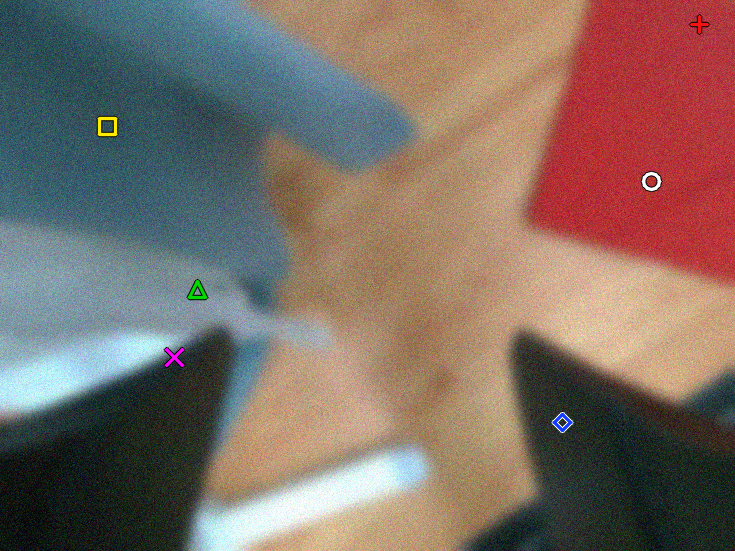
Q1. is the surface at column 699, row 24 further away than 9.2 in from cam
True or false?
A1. True.

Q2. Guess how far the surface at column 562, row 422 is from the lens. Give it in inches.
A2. Approximately 4.3 in.

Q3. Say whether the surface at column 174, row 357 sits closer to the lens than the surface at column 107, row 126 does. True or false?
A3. True.

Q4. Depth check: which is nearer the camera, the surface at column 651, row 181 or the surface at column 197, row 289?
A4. That's the surface at column 197, row 289.

